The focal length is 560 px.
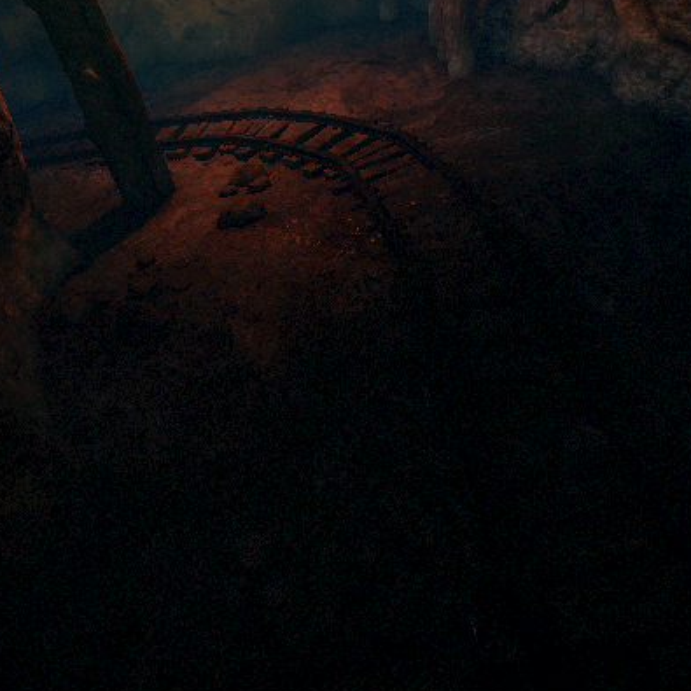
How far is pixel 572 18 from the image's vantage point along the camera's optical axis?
5611 mm

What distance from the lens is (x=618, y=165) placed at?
470 cm

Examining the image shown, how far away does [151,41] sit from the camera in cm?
913

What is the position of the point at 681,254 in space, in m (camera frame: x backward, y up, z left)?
(-3.81, 0.65, -2.25)

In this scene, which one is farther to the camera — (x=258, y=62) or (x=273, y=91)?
(x=258, y=62)

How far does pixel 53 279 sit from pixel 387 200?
3130mm

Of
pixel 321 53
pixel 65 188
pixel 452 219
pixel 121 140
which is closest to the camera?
pixel 452 219

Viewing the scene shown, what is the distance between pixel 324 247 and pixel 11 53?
23.6ft

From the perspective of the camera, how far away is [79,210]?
6064 millimetres

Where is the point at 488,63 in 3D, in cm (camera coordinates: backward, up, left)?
(-680, 364, -183)

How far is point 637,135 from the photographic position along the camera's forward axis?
493 cm

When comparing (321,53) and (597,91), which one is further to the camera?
(321,53)

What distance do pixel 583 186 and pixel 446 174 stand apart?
1.11 metres

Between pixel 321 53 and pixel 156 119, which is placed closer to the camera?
pixel 156 119

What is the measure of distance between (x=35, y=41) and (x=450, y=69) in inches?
252

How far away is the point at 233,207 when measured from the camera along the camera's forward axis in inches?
188

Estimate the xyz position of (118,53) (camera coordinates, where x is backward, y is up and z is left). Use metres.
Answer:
(-4.75, 2.71, 2.10)

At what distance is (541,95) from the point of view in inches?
233

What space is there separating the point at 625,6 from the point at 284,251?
12.2ft

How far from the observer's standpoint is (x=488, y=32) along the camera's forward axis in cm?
672

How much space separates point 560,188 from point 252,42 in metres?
6.70

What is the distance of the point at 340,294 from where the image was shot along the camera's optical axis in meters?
4.16

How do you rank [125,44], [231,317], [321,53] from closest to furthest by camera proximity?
[231,317]
[321,53]
[125,44]
